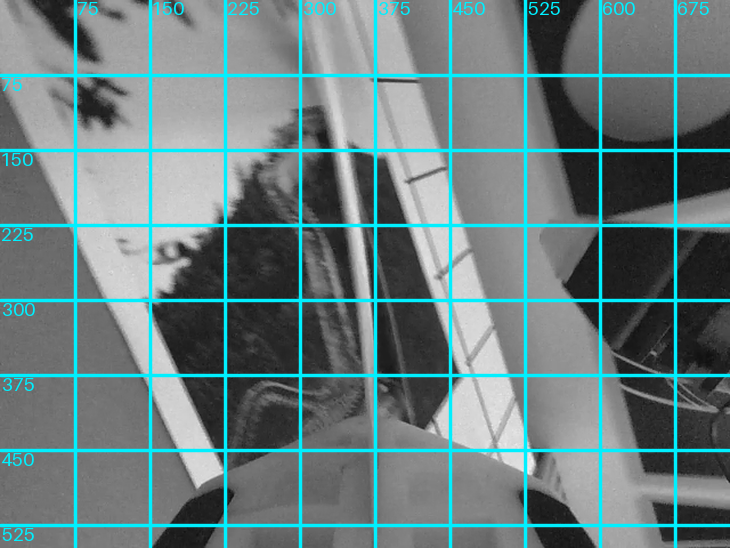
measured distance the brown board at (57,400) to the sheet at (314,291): 16.0 centimetres.
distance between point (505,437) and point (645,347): 36.3 centimetres.
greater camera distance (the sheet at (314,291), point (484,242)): Point (484,242).
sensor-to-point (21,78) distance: 18.5 centimetres.
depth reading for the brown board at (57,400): 17.5 centimetres.
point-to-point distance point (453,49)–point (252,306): 42.9 centimetres.
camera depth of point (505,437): 52.3 centimetres.
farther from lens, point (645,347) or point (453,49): Point (453,49).
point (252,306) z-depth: 26.0 centimetres.
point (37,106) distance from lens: 18.7 centimetres.
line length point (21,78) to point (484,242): 50.5 centimetres.
